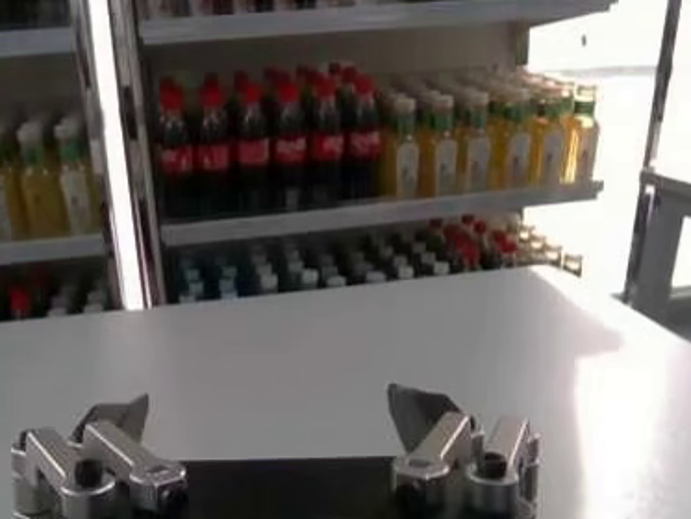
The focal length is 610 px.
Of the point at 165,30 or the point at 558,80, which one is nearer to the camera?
the point at 165,30

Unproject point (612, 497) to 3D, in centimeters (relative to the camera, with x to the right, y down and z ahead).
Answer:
(15.2, 13.8, 37.3)

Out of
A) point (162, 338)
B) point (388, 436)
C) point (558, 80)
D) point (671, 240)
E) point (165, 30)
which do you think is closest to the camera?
point (388, 436)

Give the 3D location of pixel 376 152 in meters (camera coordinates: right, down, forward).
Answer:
(0.055, -0.202, 1.179)

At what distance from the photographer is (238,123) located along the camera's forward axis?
3.630ft

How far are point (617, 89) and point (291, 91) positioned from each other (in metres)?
1.231

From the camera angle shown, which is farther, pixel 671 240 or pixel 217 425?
pixel 671 240

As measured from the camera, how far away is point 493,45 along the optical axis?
156.3 cm

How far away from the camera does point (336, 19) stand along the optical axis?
108.4cm

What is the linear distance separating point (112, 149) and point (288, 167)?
0.338m

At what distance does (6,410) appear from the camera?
429 mm

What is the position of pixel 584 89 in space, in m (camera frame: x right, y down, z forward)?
(0.458, -0.330, 1.265)

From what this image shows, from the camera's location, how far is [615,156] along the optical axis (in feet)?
6.578

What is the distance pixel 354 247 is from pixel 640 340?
89.9 centimetres

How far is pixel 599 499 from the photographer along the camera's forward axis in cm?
37.1

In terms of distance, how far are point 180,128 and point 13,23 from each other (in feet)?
1.104

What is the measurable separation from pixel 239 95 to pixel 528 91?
1.859 ft

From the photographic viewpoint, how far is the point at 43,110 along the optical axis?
1.277 meters

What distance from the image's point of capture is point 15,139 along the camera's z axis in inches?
41.67

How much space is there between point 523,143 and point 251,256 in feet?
1.965

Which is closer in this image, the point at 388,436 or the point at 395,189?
the point at 388,436

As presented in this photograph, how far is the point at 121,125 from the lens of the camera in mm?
918

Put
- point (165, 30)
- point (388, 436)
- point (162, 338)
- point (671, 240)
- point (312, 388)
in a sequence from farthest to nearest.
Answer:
point (671, 240), point (165, 30), point (162, 338), point (312, 388), point (388, 436)
